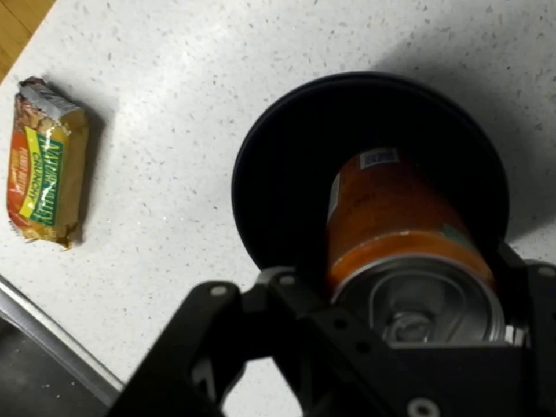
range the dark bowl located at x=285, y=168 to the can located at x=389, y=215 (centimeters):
7.8
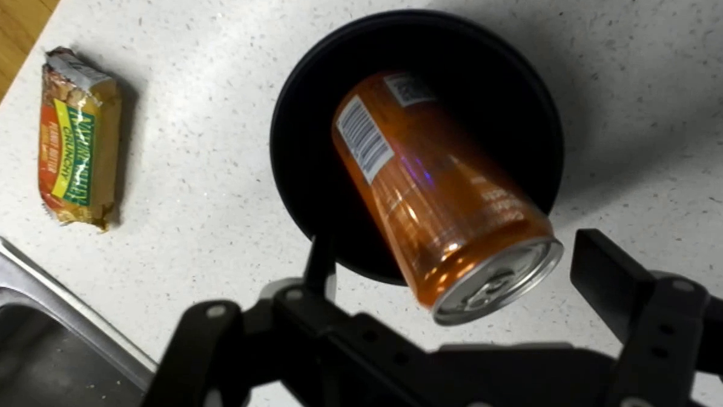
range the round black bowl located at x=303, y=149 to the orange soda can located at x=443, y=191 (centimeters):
7.7
